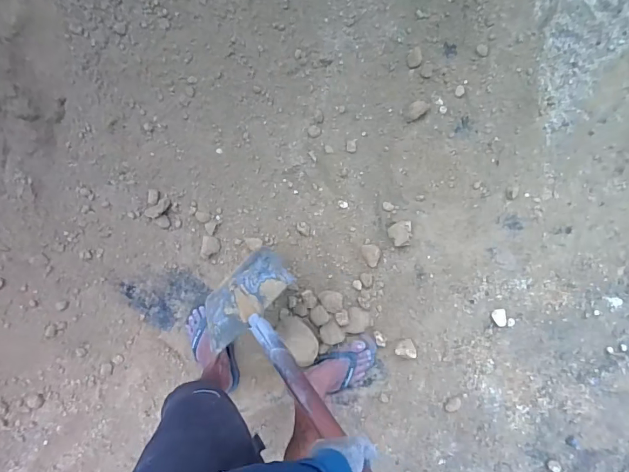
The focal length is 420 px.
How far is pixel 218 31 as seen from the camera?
3.300 feet

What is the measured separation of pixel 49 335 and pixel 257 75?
0.88 meters

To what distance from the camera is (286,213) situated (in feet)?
3.77

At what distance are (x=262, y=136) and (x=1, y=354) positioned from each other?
90.8 cm

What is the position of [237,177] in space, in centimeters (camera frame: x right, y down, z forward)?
(-20.2, -15.3, 111.5)

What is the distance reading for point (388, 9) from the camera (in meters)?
1.10

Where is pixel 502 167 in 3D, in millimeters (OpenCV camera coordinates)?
(510, -187, 1149)

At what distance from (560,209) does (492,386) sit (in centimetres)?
50.6

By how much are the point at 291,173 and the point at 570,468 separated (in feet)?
3.51

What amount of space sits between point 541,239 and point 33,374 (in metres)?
1.40

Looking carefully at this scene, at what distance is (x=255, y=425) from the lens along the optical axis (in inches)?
44.47

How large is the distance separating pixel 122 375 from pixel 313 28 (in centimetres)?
104.9

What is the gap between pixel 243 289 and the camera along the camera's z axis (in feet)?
2.96

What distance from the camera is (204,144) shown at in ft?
3.54

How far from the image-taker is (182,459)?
58.4 centimetres

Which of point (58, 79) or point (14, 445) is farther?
point (14, 445)

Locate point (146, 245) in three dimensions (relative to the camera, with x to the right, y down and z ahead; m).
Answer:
(-0.460, 0.026, 1.155)

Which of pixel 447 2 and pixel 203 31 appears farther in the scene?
pixel 447 2

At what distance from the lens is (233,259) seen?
1.16 metres

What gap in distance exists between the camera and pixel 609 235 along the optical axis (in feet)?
3.71

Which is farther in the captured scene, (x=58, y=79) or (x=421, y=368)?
(x=421, y=368)
